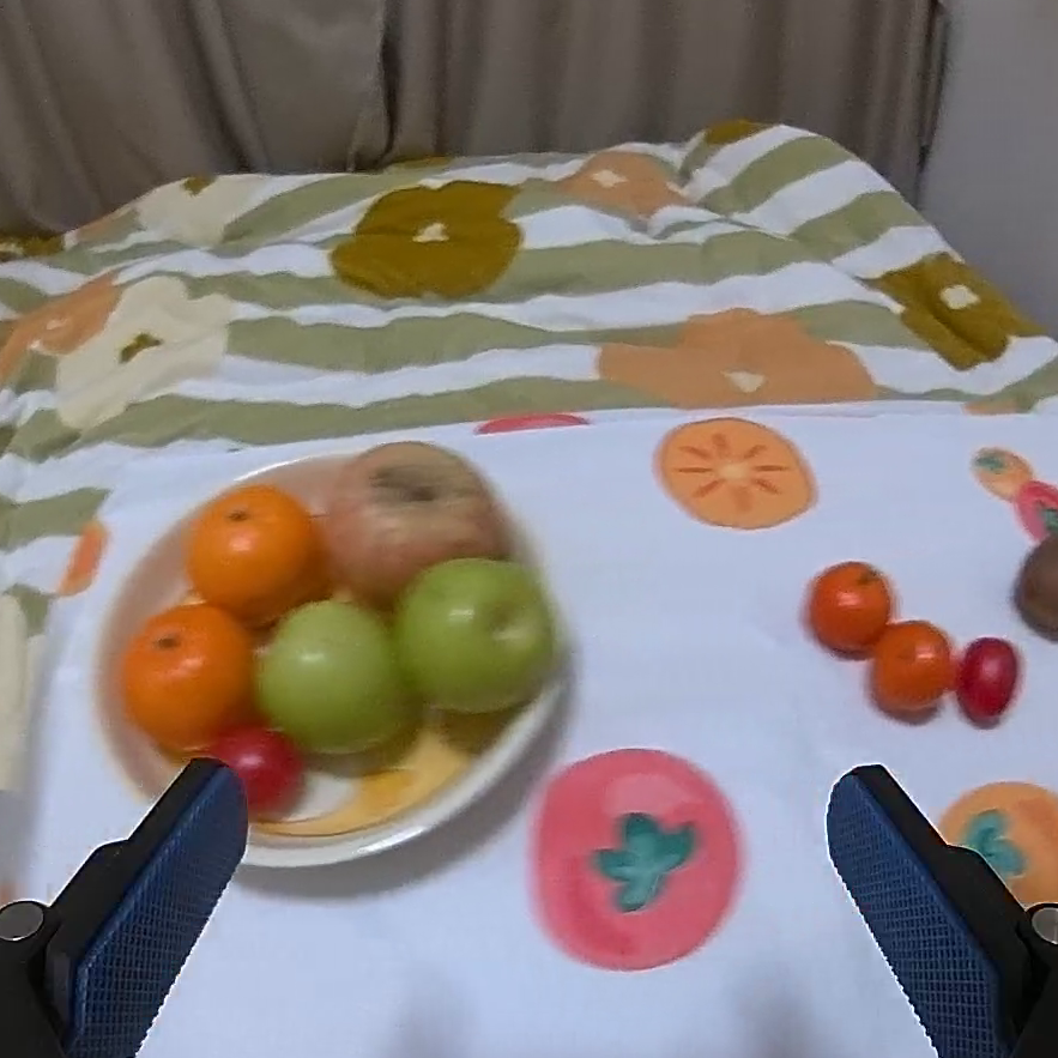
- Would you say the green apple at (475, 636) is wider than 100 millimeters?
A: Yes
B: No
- B: No
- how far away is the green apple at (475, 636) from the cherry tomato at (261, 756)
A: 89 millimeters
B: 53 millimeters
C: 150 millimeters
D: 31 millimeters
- A: 89 millimeters
